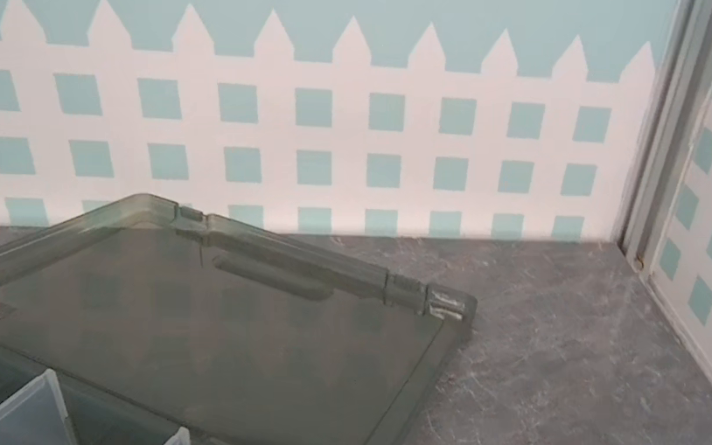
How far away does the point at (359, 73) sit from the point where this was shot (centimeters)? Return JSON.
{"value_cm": 48.8}
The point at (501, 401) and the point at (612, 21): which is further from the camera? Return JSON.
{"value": "point at (612, 21)"}
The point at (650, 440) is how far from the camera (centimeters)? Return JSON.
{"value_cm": 32.0}
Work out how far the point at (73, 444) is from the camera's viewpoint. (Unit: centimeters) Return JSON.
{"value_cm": 29.5}
